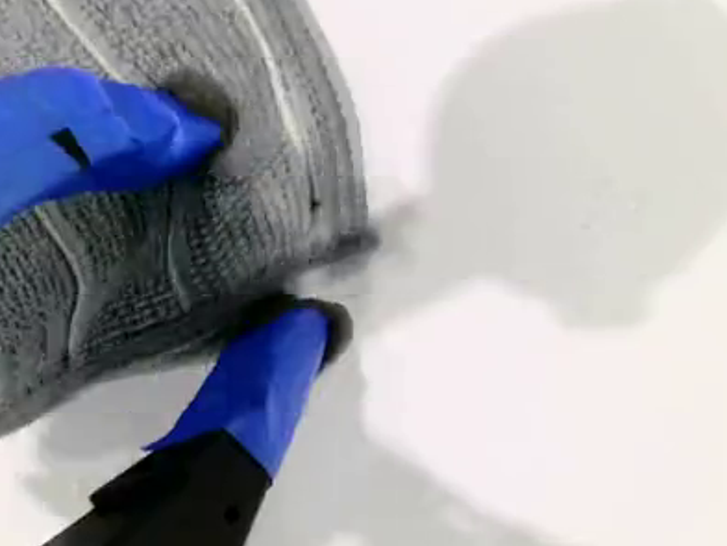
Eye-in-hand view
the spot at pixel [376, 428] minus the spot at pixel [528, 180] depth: 1.5 in.
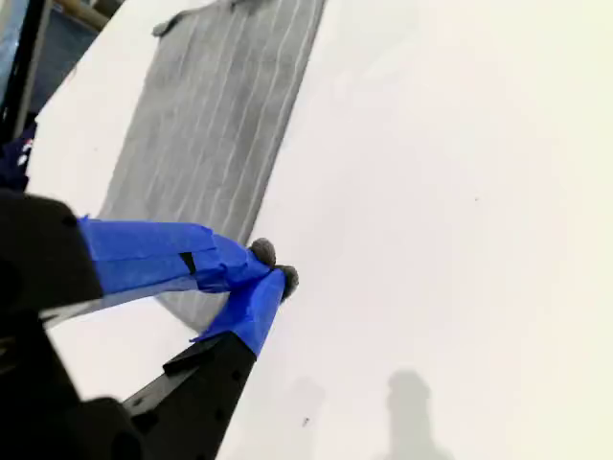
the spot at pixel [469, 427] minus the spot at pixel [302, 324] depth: -3.3 in.
